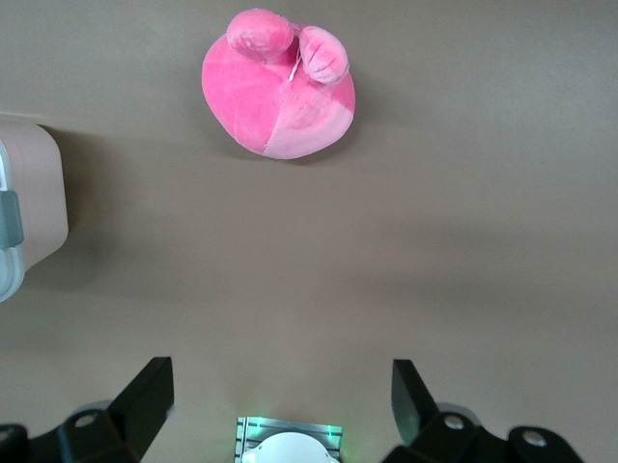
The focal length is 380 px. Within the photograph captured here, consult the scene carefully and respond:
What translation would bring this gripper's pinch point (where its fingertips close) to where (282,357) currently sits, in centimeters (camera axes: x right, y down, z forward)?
(-3.9, 15.5, 47.9)

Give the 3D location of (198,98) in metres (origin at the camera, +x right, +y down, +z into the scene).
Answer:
(-0.158, -0.187, 0.519)

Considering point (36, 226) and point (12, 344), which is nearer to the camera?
point (36, 226)

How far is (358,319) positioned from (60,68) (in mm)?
573

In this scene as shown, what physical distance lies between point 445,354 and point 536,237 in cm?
24.2

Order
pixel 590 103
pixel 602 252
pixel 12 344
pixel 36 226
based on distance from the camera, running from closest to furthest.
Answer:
pixel 36 226 → pixel 590 103 → pixel 602 252 → pixel 12 344

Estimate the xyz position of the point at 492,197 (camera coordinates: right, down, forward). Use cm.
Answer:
(27.2, -5.4, 55.7)

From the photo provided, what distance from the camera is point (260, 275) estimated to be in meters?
0.597

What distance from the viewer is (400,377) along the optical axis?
13.6 centimetres

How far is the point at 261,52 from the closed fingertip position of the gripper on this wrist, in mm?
286

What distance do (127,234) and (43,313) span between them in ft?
0.702

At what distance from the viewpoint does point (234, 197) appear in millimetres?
561

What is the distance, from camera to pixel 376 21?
1.604ft

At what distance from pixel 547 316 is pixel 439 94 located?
407mm

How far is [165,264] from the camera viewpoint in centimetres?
59.4

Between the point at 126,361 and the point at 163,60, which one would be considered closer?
the point at 163,60

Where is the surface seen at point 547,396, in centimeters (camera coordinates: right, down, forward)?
(42.3, 29.4, 66.2)

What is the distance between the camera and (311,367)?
648 mm

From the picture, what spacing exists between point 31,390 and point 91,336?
170 millimetres

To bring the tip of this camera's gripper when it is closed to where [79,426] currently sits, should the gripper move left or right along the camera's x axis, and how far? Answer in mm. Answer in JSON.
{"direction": "left", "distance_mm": 54}

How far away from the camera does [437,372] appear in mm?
649

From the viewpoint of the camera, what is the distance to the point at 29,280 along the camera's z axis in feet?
1.978

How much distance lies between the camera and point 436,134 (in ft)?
1.742

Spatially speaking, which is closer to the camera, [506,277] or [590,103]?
[590,103]

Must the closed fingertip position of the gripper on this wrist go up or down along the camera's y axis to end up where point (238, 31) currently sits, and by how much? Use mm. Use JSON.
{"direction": "up", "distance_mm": 234}

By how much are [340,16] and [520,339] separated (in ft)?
1.901

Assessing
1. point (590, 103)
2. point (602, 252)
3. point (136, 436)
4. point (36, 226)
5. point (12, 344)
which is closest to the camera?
point (136, 436)
